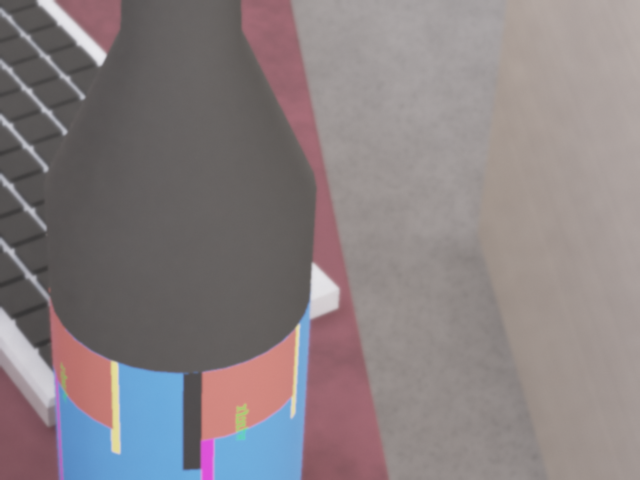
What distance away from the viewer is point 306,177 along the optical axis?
1.782ft

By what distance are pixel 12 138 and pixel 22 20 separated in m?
0.091

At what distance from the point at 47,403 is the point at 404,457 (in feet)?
3.406

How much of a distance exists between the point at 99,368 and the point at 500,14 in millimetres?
1796

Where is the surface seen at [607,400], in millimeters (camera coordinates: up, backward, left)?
(-124, -1524, -223)

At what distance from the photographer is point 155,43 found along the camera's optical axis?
19.73 inches

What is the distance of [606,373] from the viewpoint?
1523 mm

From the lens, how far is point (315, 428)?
0.740 meters

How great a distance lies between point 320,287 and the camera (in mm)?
781

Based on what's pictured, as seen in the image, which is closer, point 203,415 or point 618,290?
point 203,415

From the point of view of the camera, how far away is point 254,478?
1.906 feet

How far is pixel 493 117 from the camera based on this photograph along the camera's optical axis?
1.888 meters

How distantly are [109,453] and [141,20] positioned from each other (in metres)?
0.138

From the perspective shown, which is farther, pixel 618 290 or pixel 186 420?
pixel 618 290

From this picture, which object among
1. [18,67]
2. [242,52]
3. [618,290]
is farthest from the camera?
[618,290]

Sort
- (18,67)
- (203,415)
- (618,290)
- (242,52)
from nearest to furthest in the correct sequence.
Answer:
(242,52) → (203,415) → (18,67) → (618,290)

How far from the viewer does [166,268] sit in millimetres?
519

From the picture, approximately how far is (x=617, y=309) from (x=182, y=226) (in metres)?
1.004

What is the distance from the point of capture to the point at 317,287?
78.1 centimetres

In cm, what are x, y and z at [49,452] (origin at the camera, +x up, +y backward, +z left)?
(-7.8, -72.4, 9.9)

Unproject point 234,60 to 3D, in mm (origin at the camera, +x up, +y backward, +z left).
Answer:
(47, -511, 22)

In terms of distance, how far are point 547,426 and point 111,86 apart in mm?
1252

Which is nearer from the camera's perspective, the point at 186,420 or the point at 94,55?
the point at 186,420
